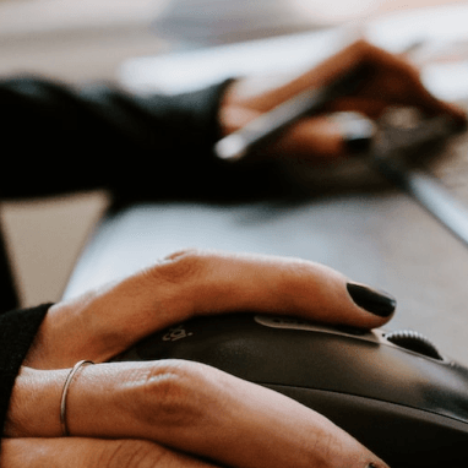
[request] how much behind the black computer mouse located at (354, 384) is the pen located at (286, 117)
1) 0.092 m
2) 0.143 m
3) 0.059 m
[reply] 2)
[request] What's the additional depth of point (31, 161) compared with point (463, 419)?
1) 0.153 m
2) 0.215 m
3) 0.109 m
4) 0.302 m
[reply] 1)
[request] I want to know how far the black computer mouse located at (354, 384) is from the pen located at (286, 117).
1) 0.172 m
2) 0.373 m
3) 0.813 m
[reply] 1)
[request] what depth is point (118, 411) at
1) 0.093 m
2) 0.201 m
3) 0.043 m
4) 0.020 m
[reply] 2)
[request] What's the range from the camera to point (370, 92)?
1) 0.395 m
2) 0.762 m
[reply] 1)
